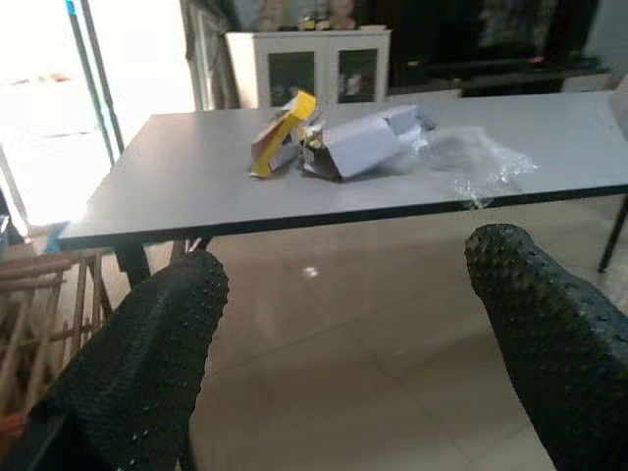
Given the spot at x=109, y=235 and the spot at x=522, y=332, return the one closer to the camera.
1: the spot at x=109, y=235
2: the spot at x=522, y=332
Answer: 2
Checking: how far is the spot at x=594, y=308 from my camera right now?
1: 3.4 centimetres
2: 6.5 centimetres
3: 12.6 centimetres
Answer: 2
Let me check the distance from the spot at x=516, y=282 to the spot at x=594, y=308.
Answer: 1.6 centimetres.
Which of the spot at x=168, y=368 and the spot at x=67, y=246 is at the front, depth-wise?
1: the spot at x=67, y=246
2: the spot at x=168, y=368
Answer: 2
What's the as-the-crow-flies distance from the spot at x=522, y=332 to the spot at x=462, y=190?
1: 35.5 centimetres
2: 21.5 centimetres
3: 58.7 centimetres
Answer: 3
